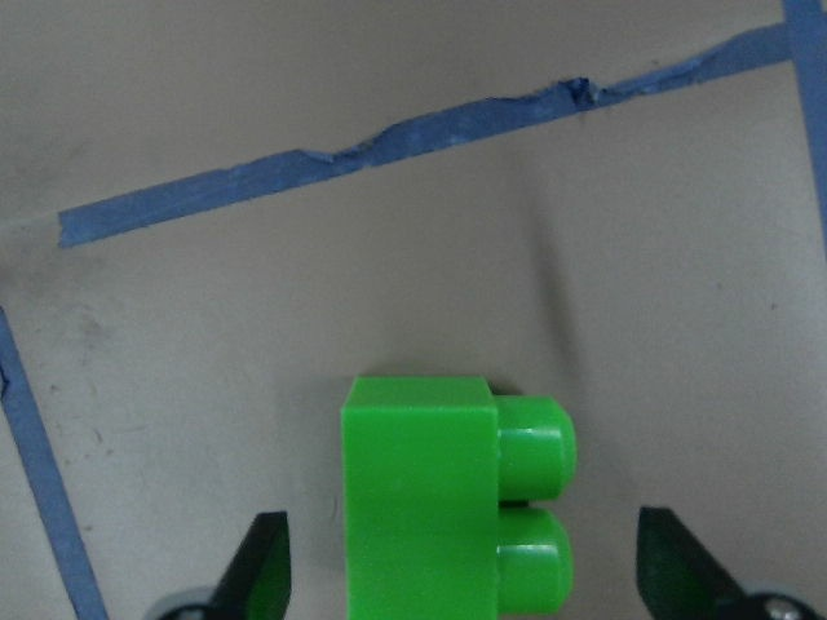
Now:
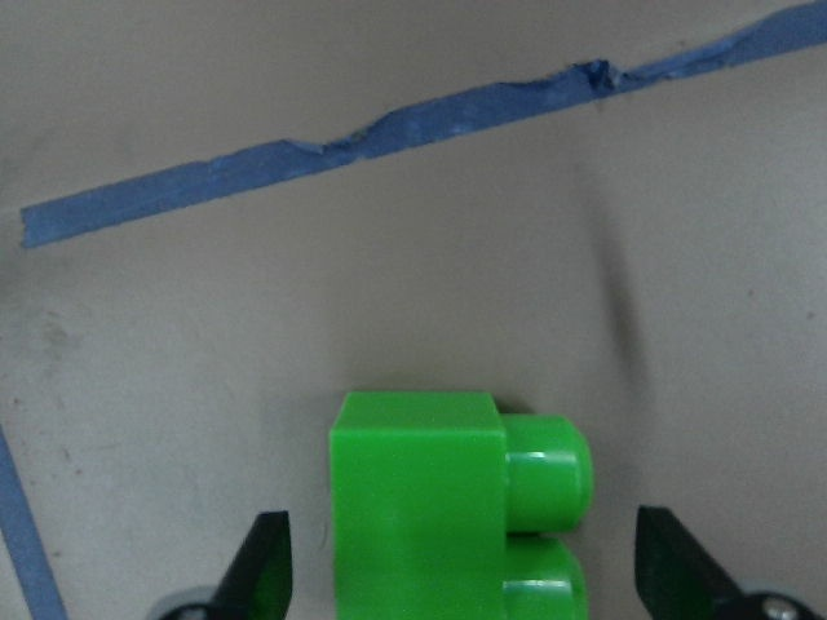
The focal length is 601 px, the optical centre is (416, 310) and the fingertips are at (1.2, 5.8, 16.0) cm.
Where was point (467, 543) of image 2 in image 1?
[464, 510]
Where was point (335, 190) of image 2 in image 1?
[343, 195]
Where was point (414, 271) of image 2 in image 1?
[415, 268]
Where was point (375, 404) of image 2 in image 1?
[381, 387]
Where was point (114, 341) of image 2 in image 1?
[143, 332]
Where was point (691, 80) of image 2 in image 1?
[663, 95]
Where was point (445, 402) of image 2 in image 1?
[443, 385]
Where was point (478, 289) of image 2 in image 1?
[473, 284]
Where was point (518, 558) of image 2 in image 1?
[511, 525]
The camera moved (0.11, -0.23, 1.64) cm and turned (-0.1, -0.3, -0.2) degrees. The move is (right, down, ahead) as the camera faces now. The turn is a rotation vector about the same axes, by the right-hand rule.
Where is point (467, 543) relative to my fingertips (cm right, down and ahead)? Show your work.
In image 1: (464, 510)
Lens distortion: small
With the camera's turn undone = (464, 510) rotated by (0.1, 0.3, 0.2) degrees = (466, 509)
Shift in y = 509 − 543 = -34 px
Pixels from centre = 509 − 310 = 199 px
Depth = (focal length × move down − pixels from centre × move ahead) / shift = (601 × (-0.23) − 199 × 1.64) / (-34) = (-138.23 − 326.36) / (-34) = -464.59 / (-34) = 13.7 cm
Right of the camera = (x − centre x) × depth / focal length = (467 − 416) × 13.7 / 601 = 1.2 cm
Down from the camera = (y − centre y) × depth / focal length = (543 − 310) × 13.7 / 601 = 5.3 cm
From the fingertips = (right, down, depth) − fingertips = (1.2, 5.3, 13.7) − (1.2, 5.8, 16.0) = (0.0, -0.5, -2.3) cm
Would closing now pinch that exact spot? yes
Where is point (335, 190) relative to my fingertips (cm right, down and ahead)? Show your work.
In image 1: (343, 195)
Lens distortion: small, but there's too little parallax to triangulate reliably
Depth ≈ 15.1 cm
Right of the camera = (x − centre x) × depth / focal length = (335 − 416) × 15.1 / 601 = -2.0 cm
Down from the camera = (y − centre y) × depth / focal length = (190 − 310) × 15.1 / 601 = -3.0 cm
From the fingertips = (right, down, depth) − fingertips = (-2.0, -3.0, 15.1) − (1.2, 5.8, 16.0) = (-3.2, -8.8, -0.9) cm
Would closing now pinch that exact spot? no
